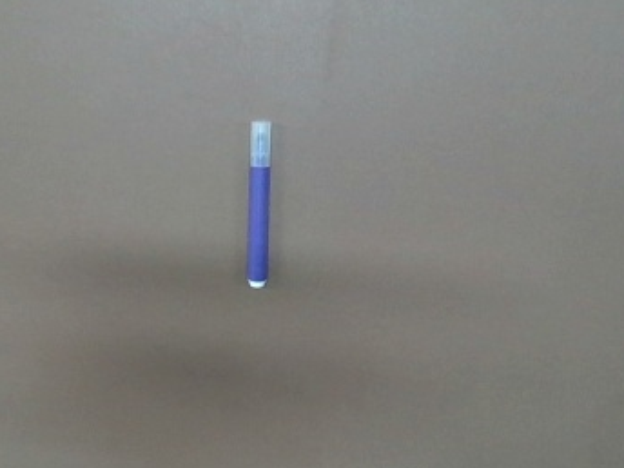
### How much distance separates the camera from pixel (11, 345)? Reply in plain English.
Approximately 0.573 metres.

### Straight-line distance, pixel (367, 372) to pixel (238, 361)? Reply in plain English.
Just about 0.107 metres.

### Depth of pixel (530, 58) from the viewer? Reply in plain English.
It's 0.556 metres away.

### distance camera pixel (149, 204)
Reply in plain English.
I'd estimate 0.560 metres.

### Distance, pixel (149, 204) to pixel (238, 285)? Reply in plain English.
Close to 0.098 metres.

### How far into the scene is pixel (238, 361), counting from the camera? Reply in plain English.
Estimated at 0.586 metres.

